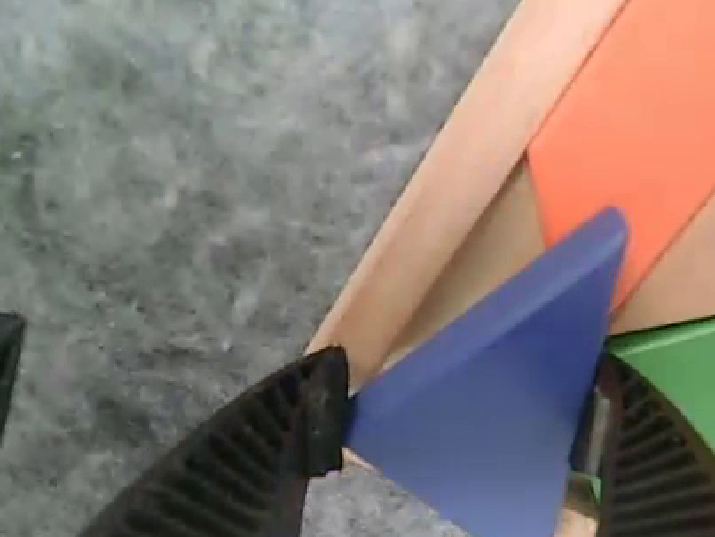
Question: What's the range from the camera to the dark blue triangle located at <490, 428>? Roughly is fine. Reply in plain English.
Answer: Around 117 mm.

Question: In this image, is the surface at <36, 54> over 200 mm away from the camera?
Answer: No.

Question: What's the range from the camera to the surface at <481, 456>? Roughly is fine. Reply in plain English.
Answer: Roughly 120 mm.

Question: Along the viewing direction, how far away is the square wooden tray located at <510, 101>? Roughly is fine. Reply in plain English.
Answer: 105 mm or so.

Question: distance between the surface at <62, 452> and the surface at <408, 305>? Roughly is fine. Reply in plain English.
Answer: It comes to 71 mm.

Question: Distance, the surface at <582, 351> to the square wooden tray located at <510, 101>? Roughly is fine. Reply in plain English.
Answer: 36 mm or so.

